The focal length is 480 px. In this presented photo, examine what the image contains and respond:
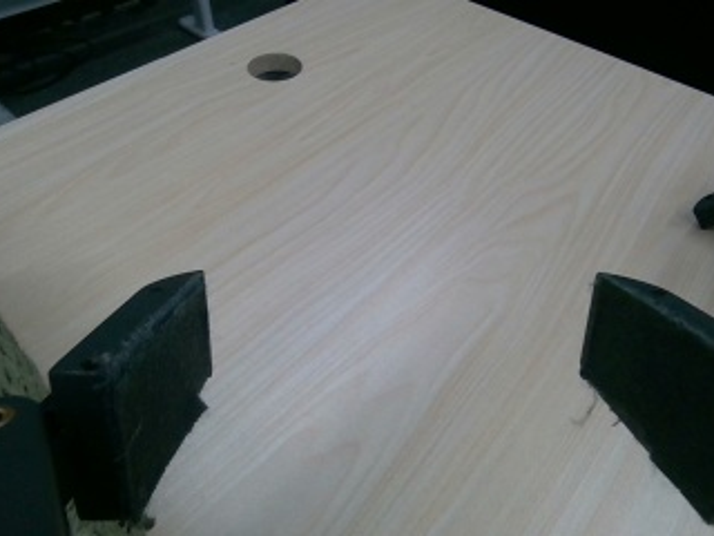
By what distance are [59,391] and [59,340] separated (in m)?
0.231

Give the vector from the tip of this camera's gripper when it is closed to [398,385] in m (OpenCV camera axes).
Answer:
(0.012, 0.055, 0.139)

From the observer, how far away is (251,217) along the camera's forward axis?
12.60 inches

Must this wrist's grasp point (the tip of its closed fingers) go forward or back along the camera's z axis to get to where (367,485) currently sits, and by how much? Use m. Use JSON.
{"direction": "forward", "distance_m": 0.108}

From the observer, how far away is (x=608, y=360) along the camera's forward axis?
0.292ft

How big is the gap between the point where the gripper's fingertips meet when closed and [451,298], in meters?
0.183

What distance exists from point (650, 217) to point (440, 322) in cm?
18.7

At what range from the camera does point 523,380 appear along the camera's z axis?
0.847 ft

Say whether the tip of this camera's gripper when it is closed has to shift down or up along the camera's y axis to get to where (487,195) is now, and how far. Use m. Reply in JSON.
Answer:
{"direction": "up", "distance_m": 0.059}

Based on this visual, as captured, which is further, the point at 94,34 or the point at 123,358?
the point at 94,34

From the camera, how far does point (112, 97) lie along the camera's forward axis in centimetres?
39.8

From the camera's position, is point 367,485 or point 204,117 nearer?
point 367,485

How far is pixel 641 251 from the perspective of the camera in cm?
32.3

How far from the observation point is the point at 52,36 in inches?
65.77

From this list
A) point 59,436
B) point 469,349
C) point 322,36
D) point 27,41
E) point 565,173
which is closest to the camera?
point 59,436

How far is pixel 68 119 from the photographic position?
377 millimetres

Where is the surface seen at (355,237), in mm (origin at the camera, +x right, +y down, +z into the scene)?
(-1, -20, 315)

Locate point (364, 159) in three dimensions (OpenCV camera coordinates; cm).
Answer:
(0.6, -8.1, 36.3)

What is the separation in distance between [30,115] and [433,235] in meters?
0.330

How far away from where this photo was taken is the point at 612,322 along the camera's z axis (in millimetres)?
87

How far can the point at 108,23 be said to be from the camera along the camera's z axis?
1.756 m

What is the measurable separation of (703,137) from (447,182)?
0.239m

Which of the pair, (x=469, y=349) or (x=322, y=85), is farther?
(x=322, y=85)

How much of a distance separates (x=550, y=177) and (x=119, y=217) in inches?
12.12

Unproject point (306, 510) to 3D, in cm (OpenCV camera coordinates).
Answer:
(-2.2, 10.7, 21.3)

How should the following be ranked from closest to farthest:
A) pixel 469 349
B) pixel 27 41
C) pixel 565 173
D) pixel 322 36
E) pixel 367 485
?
pixel 367 485 → pixel 469 349 → pixel 565 173 → pixel 322 36 → pixel 27 41

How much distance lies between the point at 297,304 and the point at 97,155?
202 mm
